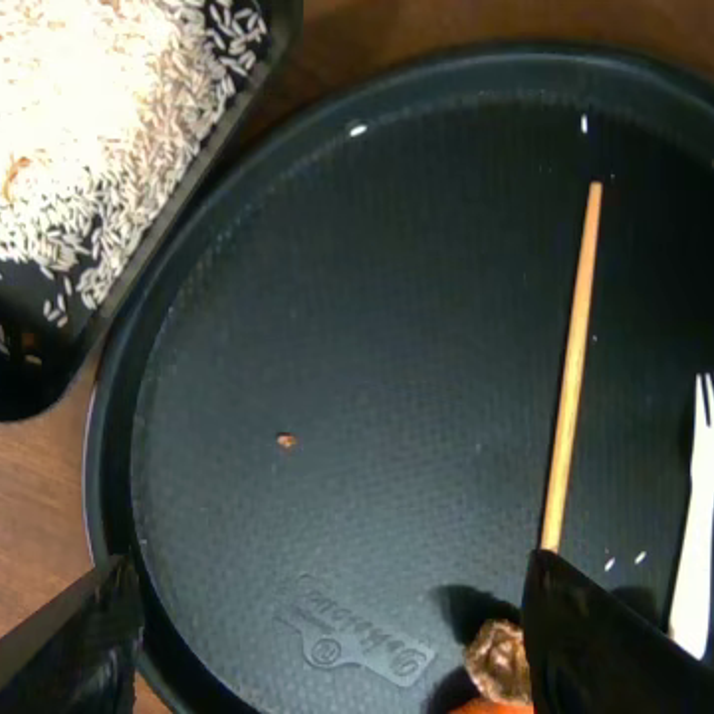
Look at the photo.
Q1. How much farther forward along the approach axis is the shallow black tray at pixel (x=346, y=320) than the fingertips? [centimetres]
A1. 18.0 cm

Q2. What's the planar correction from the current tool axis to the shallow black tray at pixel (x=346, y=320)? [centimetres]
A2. right 0.4 cm; down 3.3 cm

